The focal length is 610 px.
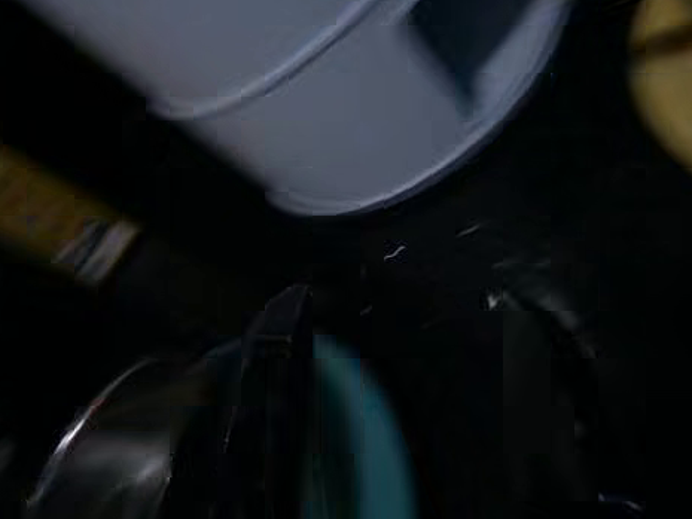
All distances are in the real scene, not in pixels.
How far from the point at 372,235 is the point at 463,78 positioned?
0.342ft

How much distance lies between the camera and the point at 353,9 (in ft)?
0.785

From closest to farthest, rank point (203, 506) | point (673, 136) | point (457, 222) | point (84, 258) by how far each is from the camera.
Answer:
point (203, 506) → point (673, 136) → point (457, 222) → point (84, 258)

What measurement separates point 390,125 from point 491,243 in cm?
7.4

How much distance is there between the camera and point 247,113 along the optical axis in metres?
0.275

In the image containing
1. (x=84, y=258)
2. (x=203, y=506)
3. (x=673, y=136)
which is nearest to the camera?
(x=203, y=506)

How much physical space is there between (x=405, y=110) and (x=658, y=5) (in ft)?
0.419

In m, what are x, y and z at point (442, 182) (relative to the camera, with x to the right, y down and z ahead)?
(0.053, -0.043, 0.328)

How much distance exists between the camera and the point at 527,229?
0.914ft

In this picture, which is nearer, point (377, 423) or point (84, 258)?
point (377, 423)

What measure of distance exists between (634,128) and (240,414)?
0.249 m

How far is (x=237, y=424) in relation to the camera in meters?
0.075

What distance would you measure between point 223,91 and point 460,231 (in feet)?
0.437

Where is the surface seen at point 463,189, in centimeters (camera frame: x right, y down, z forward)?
(6.2, -3.7, 31.6)

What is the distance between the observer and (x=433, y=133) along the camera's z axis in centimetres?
29.0

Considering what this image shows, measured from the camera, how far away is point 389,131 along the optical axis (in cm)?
28.5

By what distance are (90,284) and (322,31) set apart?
0.345 metres

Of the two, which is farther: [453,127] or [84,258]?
[84,258]

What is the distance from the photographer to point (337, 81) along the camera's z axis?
0.259 m

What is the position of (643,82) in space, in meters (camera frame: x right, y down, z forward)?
(0.133, -0.079, 0.262)

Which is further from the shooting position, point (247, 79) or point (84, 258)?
point (84, 258)

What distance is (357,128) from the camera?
282mm

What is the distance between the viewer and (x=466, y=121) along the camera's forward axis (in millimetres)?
290
